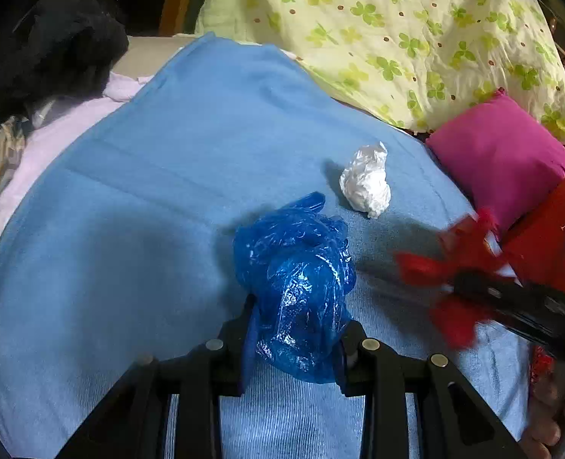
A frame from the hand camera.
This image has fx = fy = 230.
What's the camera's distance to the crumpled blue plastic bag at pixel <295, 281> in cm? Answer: 9.6 cm
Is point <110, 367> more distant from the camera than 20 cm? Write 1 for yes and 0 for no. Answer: 0
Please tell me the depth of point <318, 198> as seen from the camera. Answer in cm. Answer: 14.5 cm
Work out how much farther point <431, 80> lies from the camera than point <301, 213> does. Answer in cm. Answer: 47.1 cm
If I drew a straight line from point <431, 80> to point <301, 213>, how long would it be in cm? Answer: 89.3 cm
